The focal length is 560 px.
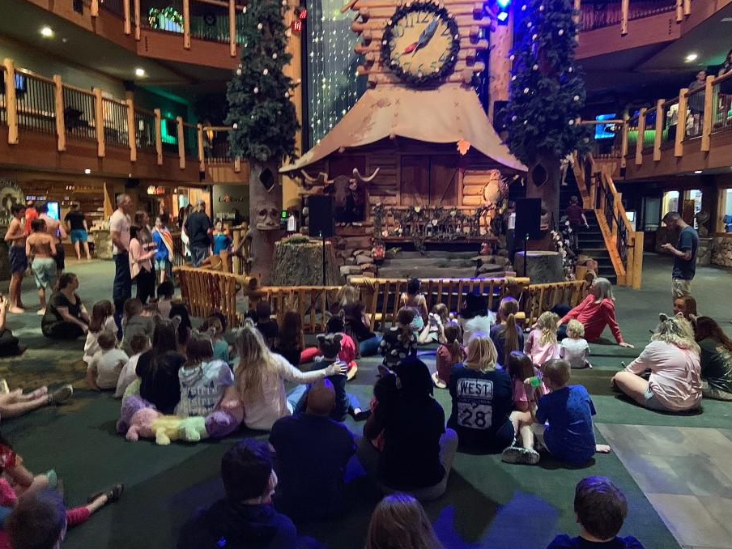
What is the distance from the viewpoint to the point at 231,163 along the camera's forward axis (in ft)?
67.5

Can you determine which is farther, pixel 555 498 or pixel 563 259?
pixel 563 259

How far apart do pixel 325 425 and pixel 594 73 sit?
20.5 metres

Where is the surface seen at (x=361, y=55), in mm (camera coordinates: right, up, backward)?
(-123, 6144, -15583)

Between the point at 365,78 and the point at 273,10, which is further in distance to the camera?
the point at 365,78

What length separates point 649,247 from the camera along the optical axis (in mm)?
20668

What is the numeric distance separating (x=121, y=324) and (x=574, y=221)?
11.1 meters

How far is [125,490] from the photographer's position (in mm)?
3950

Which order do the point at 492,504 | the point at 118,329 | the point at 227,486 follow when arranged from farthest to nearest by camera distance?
the point at 118,329 → the point at 492,504 → the point at 227,486

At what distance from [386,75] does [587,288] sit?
846cm

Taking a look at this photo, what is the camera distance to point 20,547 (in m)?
2.28

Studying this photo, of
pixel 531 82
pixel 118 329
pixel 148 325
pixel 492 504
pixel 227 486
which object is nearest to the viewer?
pixel 227 486

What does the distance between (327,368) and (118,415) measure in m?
2.17

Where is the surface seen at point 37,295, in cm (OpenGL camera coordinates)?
(-667, -44, -1141)

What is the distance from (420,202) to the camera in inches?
559

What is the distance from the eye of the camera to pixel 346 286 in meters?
7.42

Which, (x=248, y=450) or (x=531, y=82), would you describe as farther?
(x=531, y=82)

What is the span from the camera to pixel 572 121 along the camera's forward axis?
12.9 m

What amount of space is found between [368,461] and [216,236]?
36.7 ft

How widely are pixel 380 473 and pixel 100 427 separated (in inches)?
111

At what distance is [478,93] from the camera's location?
591 inches

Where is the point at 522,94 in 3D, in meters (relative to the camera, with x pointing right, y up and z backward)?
(3.60, 4.14, -12.71)

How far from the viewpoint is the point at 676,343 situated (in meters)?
5.21
